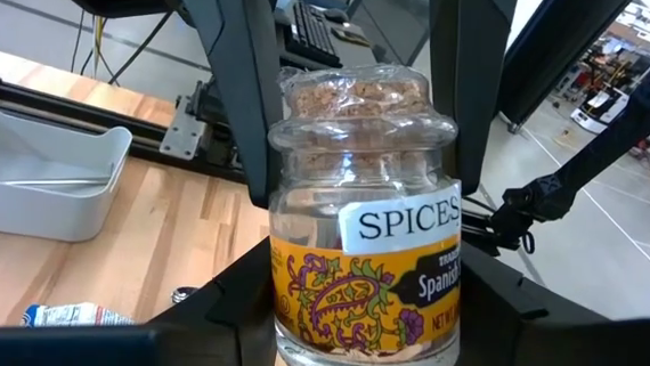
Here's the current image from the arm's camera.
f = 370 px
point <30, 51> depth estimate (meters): 2.1
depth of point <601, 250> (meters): 2.9
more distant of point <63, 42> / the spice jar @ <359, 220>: point <63, 42>
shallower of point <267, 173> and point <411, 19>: point <267, 173>
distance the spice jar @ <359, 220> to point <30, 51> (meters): 2.8
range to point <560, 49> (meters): 3.7
